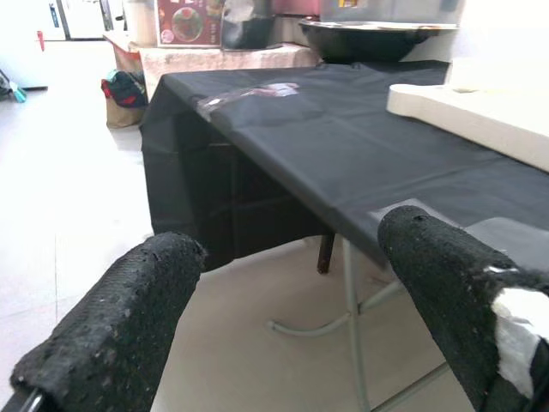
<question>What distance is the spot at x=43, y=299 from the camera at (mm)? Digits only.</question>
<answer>1058</answer>
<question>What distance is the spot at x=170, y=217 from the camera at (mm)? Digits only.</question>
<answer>889</answer>
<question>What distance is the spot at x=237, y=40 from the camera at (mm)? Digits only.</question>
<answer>1079</answer>
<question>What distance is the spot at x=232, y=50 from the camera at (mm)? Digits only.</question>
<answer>1087</answer>
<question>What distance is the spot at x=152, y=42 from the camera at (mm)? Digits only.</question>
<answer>1030</answer>
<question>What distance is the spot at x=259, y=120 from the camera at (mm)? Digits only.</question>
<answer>467</answer>
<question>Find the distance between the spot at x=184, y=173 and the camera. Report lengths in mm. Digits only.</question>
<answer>812</answer>
